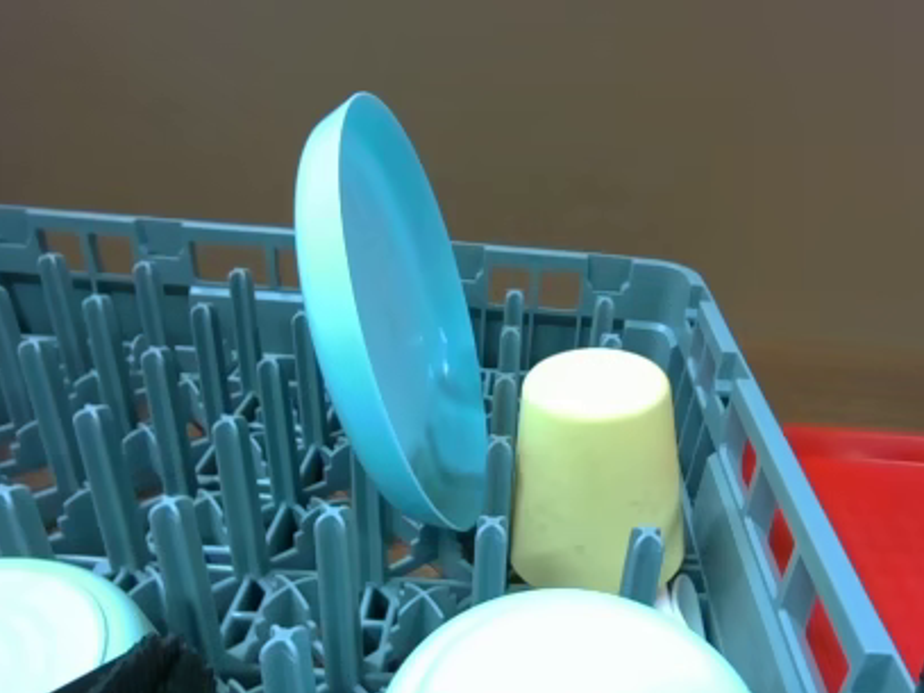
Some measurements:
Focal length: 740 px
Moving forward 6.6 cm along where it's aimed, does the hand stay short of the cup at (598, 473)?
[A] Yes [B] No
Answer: A
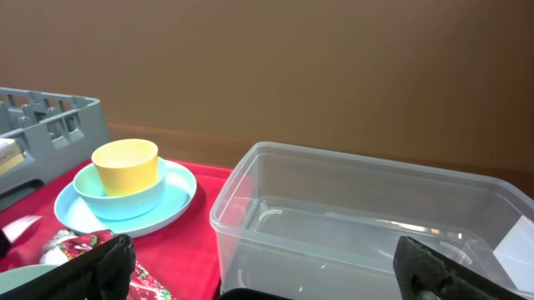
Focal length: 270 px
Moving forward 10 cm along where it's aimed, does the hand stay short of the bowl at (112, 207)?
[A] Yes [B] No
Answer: A
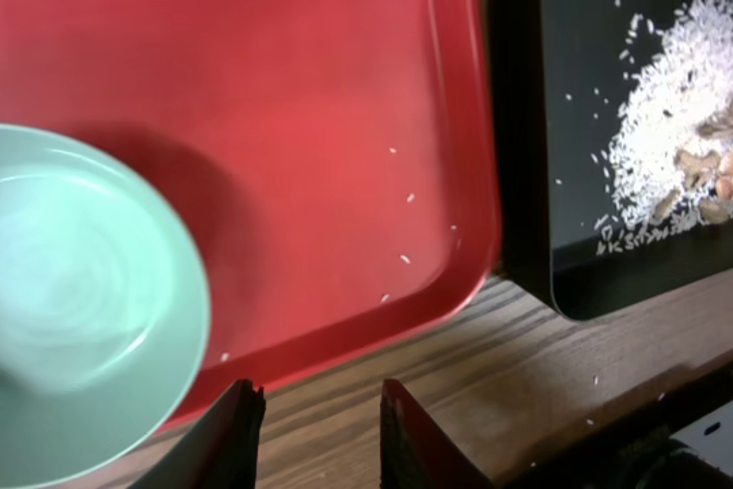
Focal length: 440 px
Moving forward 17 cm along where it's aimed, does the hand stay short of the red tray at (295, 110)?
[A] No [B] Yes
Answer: A
